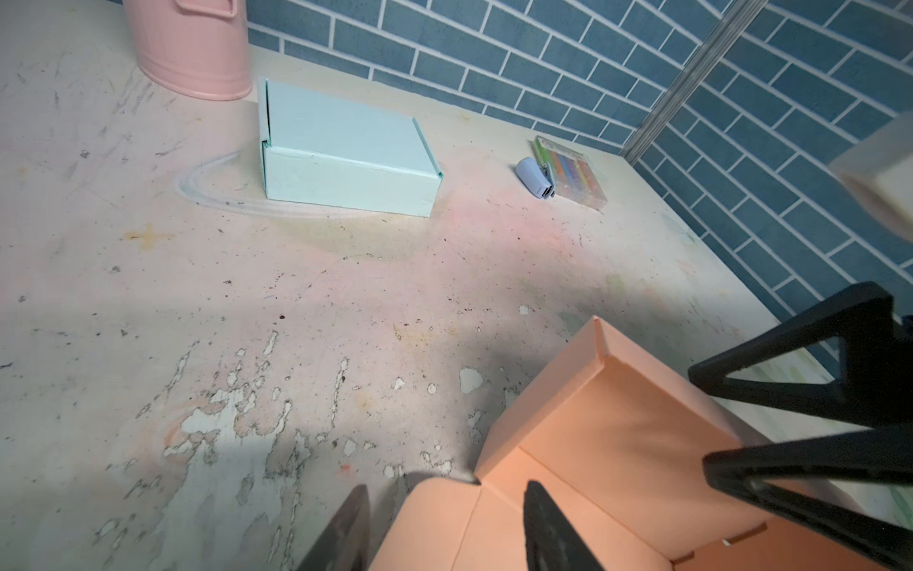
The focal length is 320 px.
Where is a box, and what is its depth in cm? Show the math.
Pixel: (344, 153)
Edges: (259, 137), (434, 157)
Apparent size = sqrt((434 - 259)^2 + (157 - 137)^2) = 176 px
True size: about 15.3 cm
Depth = focal length * true size / apparent size = 320 * 15.3 / 176 = 27.8 cm
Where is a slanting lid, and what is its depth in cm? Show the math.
Pixel: (318, 123)
Edges: (267, 113), (426, 145)
Apparent size = sqrt((426 - 267)^2 + (145 - 113)^2) = 162 px
True size: about 14.3 cm
Depth = focal length * true size / apparent size = 320 * 14.3 / 162 = 28.2 cm
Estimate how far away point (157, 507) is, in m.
0.14
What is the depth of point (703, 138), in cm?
69.1
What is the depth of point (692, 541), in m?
0.19
